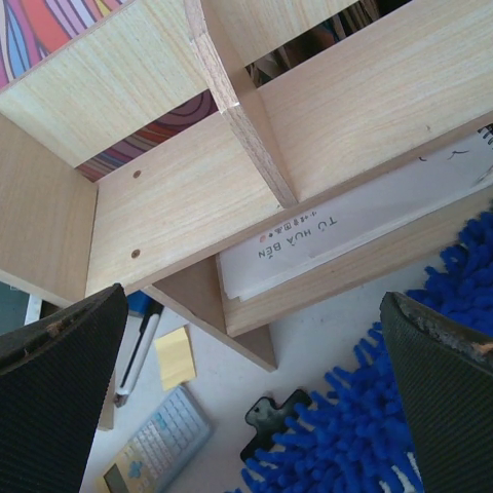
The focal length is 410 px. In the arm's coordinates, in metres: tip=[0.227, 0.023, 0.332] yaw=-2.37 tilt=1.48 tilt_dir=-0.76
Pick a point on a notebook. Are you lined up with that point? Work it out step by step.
Notebook: at (481, 159)
Going straight down, the gripper lands at: (369, 405)
Offset right in the image ≈ 0.123 m
Offset up in the image ≈ 0.193 m
Image right, in the arm's axes = (cos(yaw), sin(yaw)) = (cos(-2.37), sin(-2.37)) = (-0.717, -0.697)
Image up, in the arm's axes = (-sin(yaw), cos(yaw)) = (0.697, -0.717)
Move = offset right × image right + offset up × image up = 0.123 × (-0.717, -0.697) + 0.193 × (0.697, -0.717) = (0.046, -0.224) m
New position = tip + move = (0.227, 0.023) + (0.046, -0.224) = (0.273, -0.201) m
Length of the move = √(0.046² + (-0.224)²) = 0.229 m
Lined up (within 0.02 m)? 0.229 ≥ 0.02, so no
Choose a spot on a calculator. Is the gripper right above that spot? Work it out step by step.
Calculator: at (146, 466)
Going straight down, the gripper lands at: (369, 405)
Offset right in the image ≈ -0.303 m
Offset up in the image ≈ -0.011 m
Image right, in the arm's axes = (cos(yaw), sin(yaw)) = (cos(-2.37), sin(-2.37)) = (-0.717, -0.697)
Image up, in the arm's axes = (-sin(yaw), cos(yaw)) = (0.697, -0.717)
Move = offset right × image right + offset up × image up = -0.303 × (-0.717, -0.697) + (-0.011) × (0.697, -0.717) = (0.210, 0.219) m
New position = tip + move = (0.227, 0.023) + (0.210, 0.219) = (0.437, 0.242) m
Length of the move = √(0.210² + 0.219²) = 0.303 m
Lined up (within 0.02 m)? 0.303 ≥ 0.02, so no
